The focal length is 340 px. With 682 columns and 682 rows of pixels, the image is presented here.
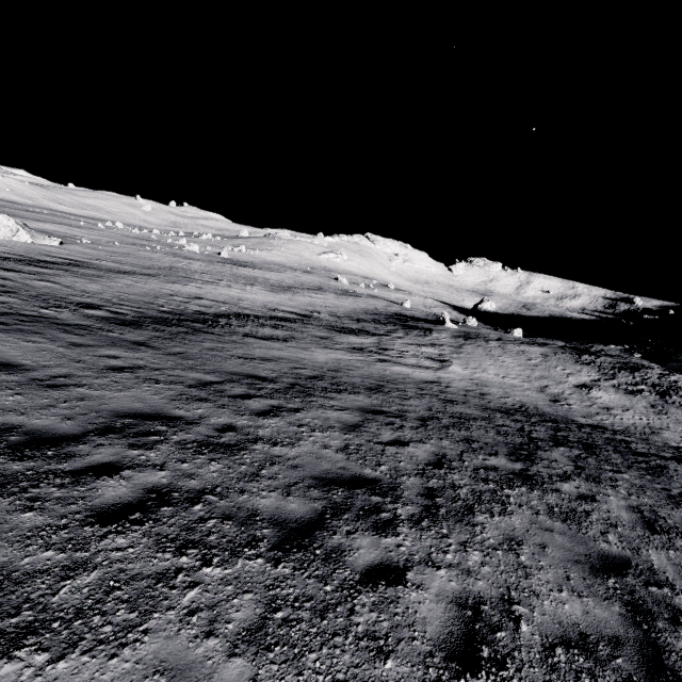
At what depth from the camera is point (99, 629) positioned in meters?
2.84

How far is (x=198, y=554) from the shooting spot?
3.79 metres

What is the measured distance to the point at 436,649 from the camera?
3.32 meters

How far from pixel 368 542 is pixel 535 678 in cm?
205

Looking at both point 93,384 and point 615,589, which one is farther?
point 93,384

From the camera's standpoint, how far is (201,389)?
8750 millimetres

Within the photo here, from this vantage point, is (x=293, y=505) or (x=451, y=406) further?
(x=451, y=406)

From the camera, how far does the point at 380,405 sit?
10.7m

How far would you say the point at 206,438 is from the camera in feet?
20.8

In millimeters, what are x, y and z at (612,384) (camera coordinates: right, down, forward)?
(16503, 2626, 20750)

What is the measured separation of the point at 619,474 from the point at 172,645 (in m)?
10.9

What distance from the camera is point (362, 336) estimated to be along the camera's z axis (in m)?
24.2

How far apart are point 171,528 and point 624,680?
5.08 metres

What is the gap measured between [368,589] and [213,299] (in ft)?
78.6

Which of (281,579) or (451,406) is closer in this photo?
(281,579)

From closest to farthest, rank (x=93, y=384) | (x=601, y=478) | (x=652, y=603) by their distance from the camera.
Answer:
(x=652, y=603) → (x=93, y=384) → (x=601, y=478)

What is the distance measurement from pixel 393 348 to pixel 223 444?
16.5m

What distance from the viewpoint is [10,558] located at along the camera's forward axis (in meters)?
3.27

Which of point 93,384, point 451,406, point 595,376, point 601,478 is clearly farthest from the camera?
point 595,376

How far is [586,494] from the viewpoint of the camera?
7516mm

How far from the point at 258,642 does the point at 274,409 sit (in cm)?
562

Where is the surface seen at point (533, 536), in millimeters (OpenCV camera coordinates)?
(3140, 3192, 5566)

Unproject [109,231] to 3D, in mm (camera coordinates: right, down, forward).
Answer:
(-43139, -20330, 63469)
